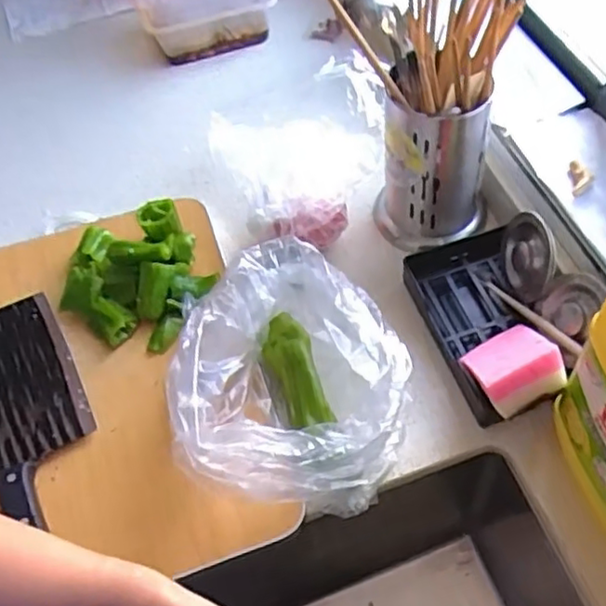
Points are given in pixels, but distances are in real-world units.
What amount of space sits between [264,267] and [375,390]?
0.515ft

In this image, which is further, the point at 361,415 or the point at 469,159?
the point at 469,159

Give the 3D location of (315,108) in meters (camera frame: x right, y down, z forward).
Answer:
(0.015, -0.202, 0.705)

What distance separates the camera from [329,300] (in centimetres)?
53.6

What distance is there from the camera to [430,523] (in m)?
0.67

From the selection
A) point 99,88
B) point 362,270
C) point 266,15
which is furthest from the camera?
point 99,88

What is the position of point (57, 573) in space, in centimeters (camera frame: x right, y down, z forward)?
(-14.7, 16.4, 41.3)

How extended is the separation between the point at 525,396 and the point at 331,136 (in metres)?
0.34

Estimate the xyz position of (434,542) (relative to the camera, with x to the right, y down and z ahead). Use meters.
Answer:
(0.145, 0.263, 0.708)

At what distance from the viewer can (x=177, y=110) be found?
0.89 metres

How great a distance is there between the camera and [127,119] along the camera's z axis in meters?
0.96

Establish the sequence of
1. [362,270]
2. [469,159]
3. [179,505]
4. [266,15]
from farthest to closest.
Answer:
1. [266,15]
2. [362,270]
3. [469,159]
4. [179,505]

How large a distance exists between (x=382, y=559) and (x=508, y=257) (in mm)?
340

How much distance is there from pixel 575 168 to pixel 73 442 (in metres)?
0.52

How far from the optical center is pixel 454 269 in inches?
25.98

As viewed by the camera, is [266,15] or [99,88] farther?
[99,88]

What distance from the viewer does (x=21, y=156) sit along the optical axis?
1027 mm

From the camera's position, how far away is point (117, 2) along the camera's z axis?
967 mm

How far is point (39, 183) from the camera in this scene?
1.00 m

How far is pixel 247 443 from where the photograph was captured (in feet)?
1.49

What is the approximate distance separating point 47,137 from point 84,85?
0.301ft

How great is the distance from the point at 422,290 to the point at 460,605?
1.200ft
